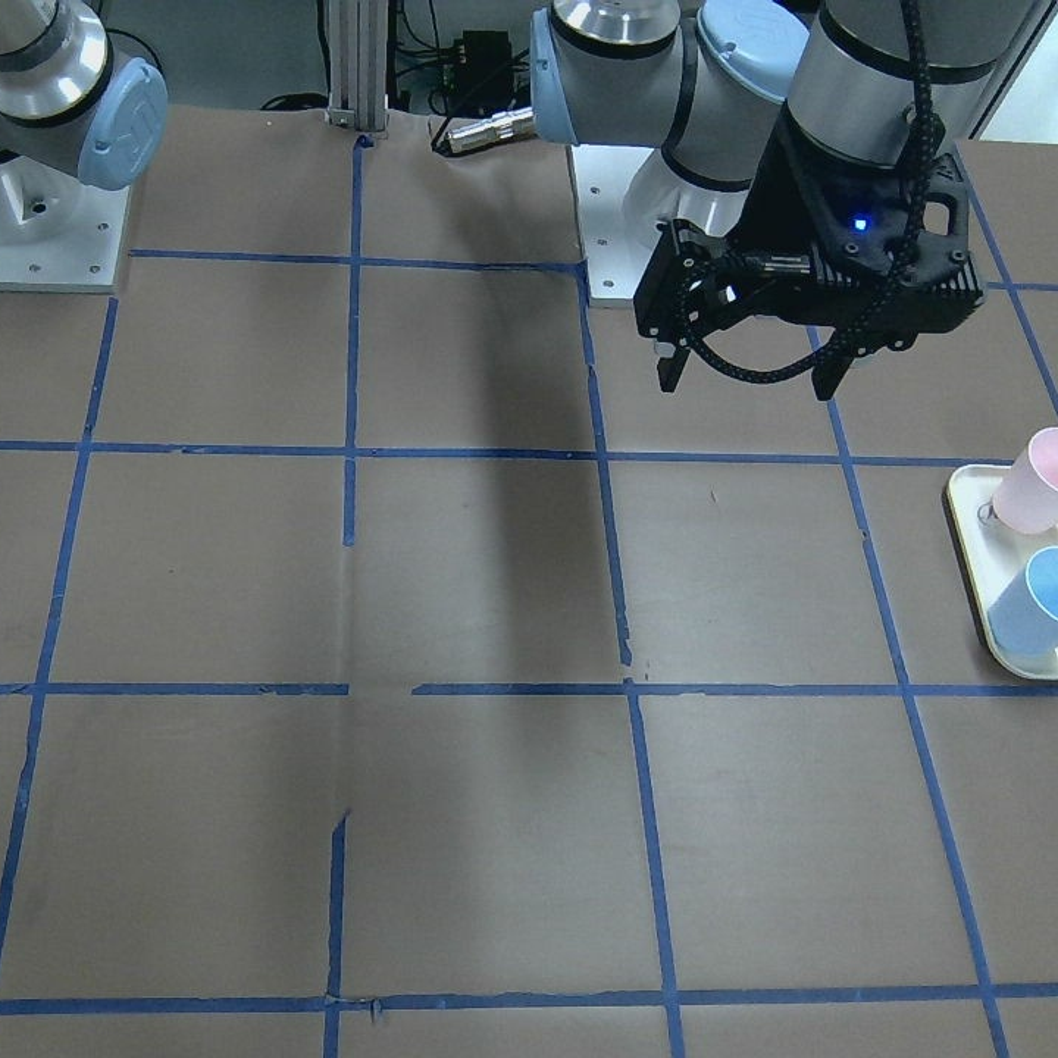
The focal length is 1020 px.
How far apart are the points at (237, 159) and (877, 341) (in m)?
0.82
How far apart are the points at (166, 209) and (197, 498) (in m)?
0.37
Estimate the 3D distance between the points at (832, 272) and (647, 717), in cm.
50.4
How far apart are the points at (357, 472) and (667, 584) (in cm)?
30.1
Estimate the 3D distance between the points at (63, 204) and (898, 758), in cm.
96.2
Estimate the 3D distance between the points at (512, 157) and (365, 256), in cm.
22.4
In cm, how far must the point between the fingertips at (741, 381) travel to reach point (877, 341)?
7.5
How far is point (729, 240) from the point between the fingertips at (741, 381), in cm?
10.7
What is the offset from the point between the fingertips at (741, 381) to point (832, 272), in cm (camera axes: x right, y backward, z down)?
-1.6, 17.7, -1.8
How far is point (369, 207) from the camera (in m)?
1.13
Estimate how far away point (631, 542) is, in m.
0.94
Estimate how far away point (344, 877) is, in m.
0.77
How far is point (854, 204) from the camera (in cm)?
45.0
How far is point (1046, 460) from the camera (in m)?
0.94
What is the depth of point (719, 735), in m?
0.84
